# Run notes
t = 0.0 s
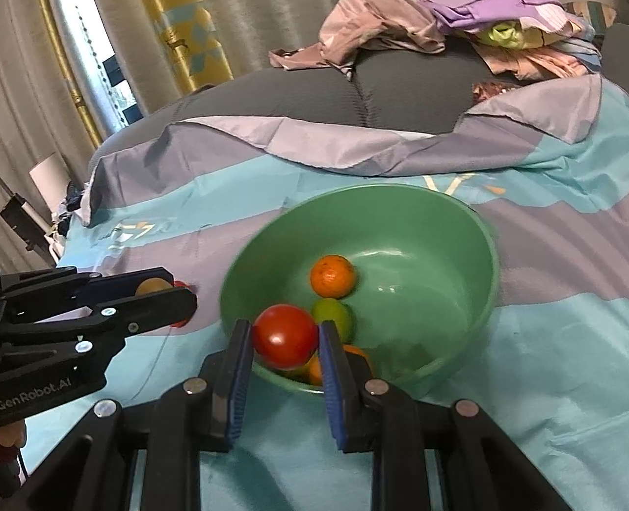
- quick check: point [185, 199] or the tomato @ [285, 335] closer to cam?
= tomato @ [285, 335]
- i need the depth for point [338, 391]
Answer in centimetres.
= 7.8
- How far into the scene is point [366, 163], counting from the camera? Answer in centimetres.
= 42.1
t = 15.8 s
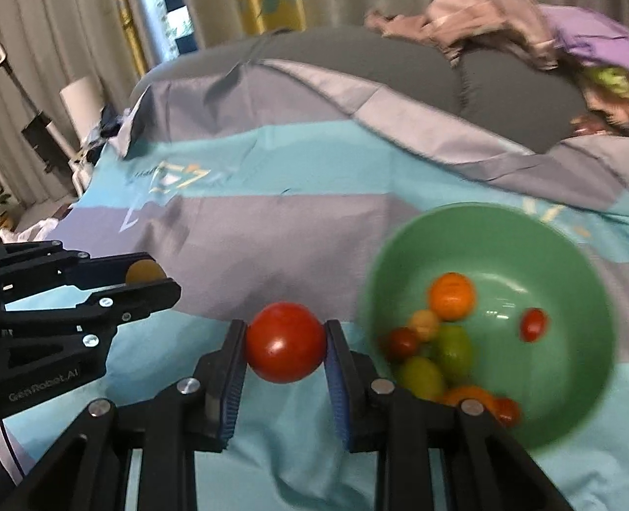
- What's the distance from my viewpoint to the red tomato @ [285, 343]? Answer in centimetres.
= 10.0
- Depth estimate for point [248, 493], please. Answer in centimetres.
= 14.1
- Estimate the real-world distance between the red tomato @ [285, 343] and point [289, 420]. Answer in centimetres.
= 12.1
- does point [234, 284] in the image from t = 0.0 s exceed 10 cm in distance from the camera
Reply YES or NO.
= YES.
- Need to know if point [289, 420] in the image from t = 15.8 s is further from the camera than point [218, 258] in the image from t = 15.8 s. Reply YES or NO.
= NO.
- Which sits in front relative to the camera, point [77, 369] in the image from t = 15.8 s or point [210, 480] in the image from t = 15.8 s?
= point [77, 369] in the image from t = 15.8 s
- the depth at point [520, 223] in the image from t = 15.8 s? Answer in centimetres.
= 21.9
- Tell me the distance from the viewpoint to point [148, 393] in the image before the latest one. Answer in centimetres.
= 24.2
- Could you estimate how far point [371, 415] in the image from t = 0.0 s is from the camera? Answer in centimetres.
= 7.2
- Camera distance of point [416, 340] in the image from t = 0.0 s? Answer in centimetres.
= 22.6
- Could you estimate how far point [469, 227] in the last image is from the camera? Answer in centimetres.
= 24.0
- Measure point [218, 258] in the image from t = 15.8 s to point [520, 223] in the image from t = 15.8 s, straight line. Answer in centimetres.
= 31.3
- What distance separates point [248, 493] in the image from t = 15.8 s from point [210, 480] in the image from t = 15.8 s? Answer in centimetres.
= 3.0
